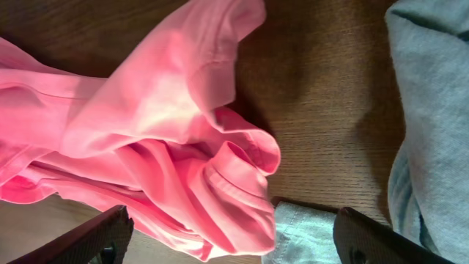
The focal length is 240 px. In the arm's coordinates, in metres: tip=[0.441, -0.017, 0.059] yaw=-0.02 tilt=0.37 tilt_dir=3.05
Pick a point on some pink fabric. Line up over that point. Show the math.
Pink fabric: pixel (130, 139)
Spot straight below the gripper: (257, 171)
Gap right in the picture ≈ -0.082 m
Gap up in the picture ≈ 0.005 m
Picture right, in the arm's axes = (cos(yaw), sin(yaw)) = (cos(-0.02), sin(-0.02)) = (1.000, -0.020)
Picture up, in the arm's axes = (-sin(yaw), cos(yaw)) = (0.020, 1.000)
Move = gap right · picture right + gap up · picture up = -0.082 · (1.000, -0.020) + 0.005 · (0.020, 1.000) = (-0.082, 0.007) m
New position = tip + move = (0.441, -0.017) + (-0.082, 0.007) = (0.359, -0.010) m
Length of the move = √((-0.082)² + 0.007²) = 0.082 m
Lined up before the move (within 0.02 m)? 0.082 ≥ 0.02, so no
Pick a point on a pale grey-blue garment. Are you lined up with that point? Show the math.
Pale grey-blue garment: pixel (305, 246)
Spot straight below the gripper: (257, 171)
Gap right in the picture ≈ 0.030 m
Gap up in the picture ≈ -0.071 m
Picture right, in the arm's axes = (cos(yaw), sin(yaw)) = (cos(-0.02), sin(-0.02)) = (1.000, -0.020)
Picture up, in the arm's axes = (-sin(yaw), cos(yaw)) = (0.020, 1.000)
Move = gap right · picture right + gap up · picture up = 0.030 · (1.000, -0.020) + (-0.071) · (0.020, 1.000) = (0.029, -0.072) m
New position = tip + move = (0.441, -0.017) + (0.029, -0.072) = (0.470, -0.089) m
Length of the move = √(0.029² + (-0.072)²) = 0.078 m
Lined up (within 0.02 m)? 0.078 ≥ 0.02, so no
